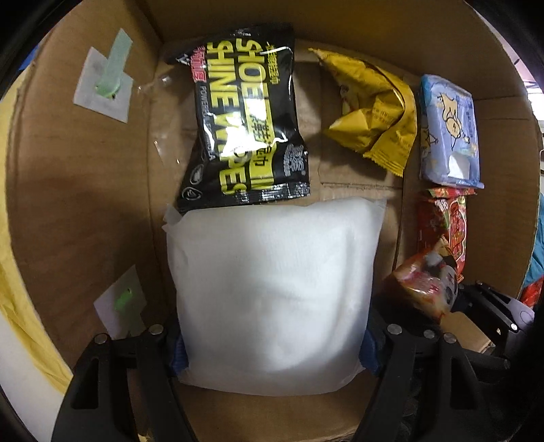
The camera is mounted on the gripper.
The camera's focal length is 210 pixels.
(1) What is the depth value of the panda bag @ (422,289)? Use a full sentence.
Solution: The estimated depth of the panda bag @ (422,289) from the camera is 8 cm.
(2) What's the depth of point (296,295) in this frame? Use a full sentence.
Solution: The distance from the camera to point (296,295) comes out to 7 cm.
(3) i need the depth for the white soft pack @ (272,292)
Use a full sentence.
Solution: The white soft pack @ (272,292) is at a depth of 7 cm.
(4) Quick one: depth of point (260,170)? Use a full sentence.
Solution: Relative to the camera, point (260,170) sits at a depth of 11 cm.
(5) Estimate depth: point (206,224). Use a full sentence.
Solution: In camera coordinates, point (206,224) has a depth of 7 cm.
